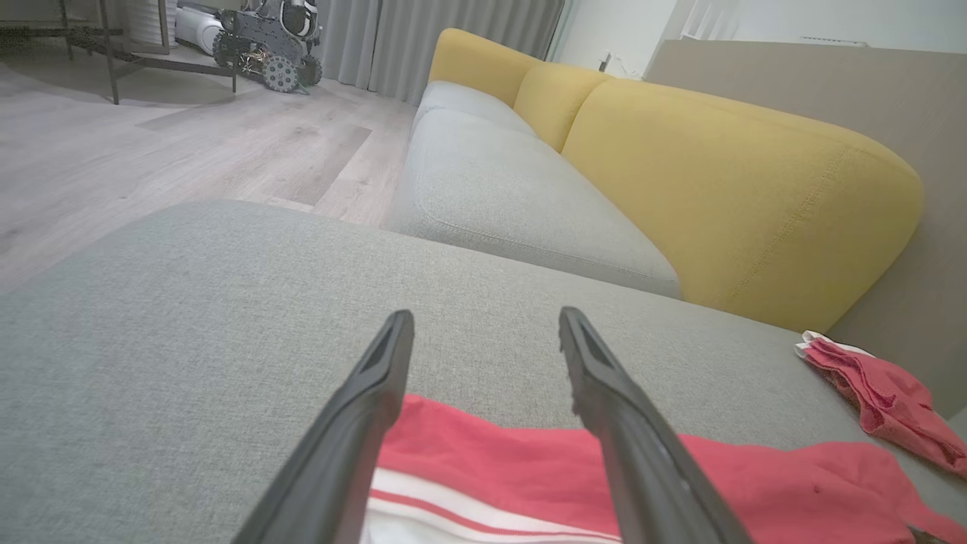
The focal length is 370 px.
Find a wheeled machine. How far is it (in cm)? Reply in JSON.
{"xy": [264, 38], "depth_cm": 226.6}
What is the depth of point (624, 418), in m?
0.07
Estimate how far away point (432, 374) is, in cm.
25.3
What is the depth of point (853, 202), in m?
0.58
